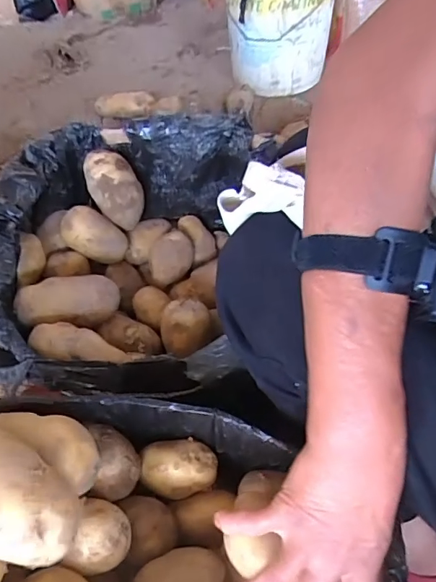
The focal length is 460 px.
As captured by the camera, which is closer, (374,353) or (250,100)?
(374,353)

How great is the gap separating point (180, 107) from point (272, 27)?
1.029 ft

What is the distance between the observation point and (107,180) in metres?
0.703

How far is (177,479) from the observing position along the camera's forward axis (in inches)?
17.58

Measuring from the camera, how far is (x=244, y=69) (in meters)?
1.343

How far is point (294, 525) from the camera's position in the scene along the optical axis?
309mm

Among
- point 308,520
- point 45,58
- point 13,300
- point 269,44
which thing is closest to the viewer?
point 308,520

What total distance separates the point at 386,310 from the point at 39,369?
38.8cm

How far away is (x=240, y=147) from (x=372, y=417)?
1.689 feet

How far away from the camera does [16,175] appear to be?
2.323ft

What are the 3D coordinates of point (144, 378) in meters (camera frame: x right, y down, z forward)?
(-0.082, 0.098, 0.498)

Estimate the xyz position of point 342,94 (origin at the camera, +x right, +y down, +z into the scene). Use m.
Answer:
(0.069, -0.108, 0.267)

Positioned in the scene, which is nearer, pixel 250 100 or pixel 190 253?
pixel 190 253

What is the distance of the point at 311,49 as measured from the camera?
1303mm

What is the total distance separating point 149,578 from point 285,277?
0.938 ft

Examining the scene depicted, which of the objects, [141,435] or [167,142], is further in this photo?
[167,142]

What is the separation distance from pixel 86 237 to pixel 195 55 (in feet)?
3.903

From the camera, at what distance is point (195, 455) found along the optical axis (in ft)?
1.498

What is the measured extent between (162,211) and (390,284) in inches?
22.81

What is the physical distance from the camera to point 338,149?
26.6 cm

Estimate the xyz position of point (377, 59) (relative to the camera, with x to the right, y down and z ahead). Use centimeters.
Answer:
(8.2, -11.9, 25.2)

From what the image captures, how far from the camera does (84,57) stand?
1.653m

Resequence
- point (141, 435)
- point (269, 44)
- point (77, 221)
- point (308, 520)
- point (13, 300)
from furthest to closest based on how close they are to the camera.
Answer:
point (269, 44)
point (77, 221)
point (13, 300)
point (141, 435)
point (308, 520)
